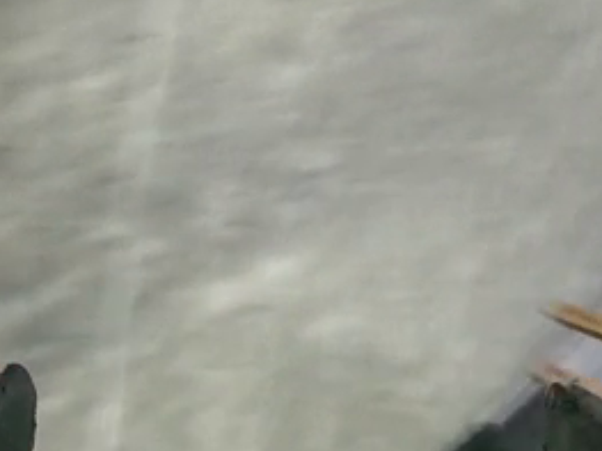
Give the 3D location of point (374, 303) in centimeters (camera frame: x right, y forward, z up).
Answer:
(3.4, 41.6, -3.7)

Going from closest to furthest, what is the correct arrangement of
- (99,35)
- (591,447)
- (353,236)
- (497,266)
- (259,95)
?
(591,447) → (99,35) → (259,95) → (353,236) → (497,266)

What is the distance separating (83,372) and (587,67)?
34.9cm

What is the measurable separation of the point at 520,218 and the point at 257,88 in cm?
22.5

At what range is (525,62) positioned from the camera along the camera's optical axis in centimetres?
46.3

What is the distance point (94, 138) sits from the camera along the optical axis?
0.932ft

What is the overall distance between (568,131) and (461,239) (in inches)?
4.40

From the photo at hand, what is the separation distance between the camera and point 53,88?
0.27 m

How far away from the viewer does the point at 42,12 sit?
261mm

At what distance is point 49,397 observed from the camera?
294mm

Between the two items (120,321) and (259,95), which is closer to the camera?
(120,321)

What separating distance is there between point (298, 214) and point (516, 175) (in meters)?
0.17

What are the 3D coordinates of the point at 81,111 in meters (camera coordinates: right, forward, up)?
(-0.067, 0.278, 0.035)

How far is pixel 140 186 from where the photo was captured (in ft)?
0.99

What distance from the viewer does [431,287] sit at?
451mm

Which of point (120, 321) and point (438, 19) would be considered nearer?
point (120, 321)

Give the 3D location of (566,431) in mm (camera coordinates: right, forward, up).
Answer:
(40, 133, -31)

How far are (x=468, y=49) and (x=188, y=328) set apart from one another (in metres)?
0.19

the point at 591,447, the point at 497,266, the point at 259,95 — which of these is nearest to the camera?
the point at 591,447

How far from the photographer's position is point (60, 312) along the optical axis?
289 mm

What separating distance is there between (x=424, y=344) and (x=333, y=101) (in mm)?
155

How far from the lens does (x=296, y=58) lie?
341 mm

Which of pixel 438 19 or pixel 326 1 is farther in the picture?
pixel 438 19
